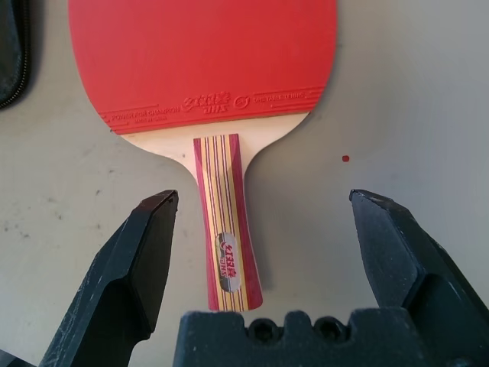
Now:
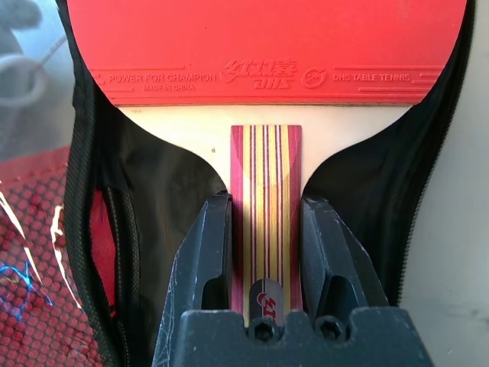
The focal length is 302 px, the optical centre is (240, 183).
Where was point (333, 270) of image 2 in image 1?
on the gripper
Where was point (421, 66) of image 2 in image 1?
moved
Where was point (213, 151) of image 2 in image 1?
moved
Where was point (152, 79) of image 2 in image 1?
moved
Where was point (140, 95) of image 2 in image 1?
moved
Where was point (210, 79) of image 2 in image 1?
moved
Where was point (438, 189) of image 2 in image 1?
out of view
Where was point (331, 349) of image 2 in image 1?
on the gripper
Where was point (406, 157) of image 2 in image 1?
out of view
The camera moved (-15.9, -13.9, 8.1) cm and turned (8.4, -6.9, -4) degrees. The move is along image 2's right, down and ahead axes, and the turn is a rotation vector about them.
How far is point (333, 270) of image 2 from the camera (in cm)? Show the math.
In image 1: it moves with the camera, so can't triangulate
Depth by eye ≈ 8.0 cm
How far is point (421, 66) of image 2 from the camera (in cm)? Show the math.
In image 1: it moved, so can't triangulate
Depth by eye ≈ 10.7 cm
